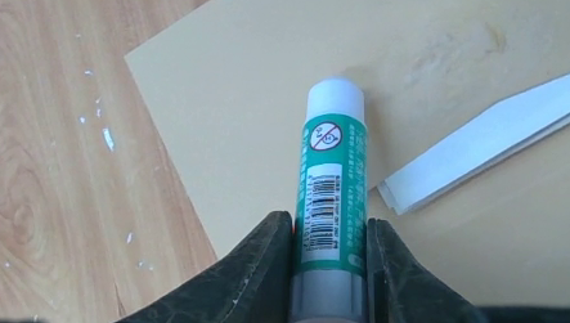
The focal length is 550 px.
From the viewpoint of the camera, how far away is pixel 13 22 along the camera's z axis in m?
0.231

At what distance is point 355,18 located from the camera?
18.5cm

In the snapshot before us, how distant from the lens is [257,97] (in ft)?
0.646

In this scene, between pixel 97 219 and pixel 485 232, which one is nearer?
pixel 485 232

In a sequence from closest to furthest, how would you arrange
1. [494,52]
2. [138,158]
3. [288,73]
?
[494,52] < [288,73] < [138,158]

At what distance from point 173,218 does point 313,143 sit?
79 millimetres

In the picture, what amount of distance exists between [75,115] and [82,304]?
0.073m

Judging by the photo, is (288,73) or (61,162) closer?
(288,73)

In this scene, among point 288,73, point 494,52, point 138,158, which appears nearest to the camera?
point 494,52

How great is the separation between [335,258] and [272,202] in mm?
67

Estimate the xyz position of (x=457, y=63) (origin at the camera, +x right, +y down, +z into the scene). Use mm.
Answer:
(56, -32, 175)

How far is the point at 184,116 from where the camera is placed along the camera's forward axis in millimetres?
206

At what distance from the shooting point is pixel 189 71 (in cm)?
20.5

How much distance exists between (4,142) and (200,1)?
9.9 centimetres

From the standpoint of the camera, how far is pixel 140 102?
0.700 ft

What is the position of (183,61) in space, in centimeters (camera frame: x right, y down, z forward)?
(-3.6, -3.6, 20.5)

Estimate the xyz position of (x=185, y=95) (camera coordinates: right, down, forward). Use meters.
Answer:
(-0.035, -0.024, 0.205)

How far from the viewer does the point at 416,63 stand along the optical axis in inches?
7.05

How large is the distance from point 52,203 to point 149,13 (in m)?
0.084

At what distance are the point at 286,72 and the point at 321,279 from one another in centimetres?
8.8

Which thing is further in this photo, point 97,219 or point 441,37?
point 97,219

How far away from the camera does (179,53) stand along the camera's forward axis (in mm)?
206

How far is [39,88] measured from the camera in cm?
22.7
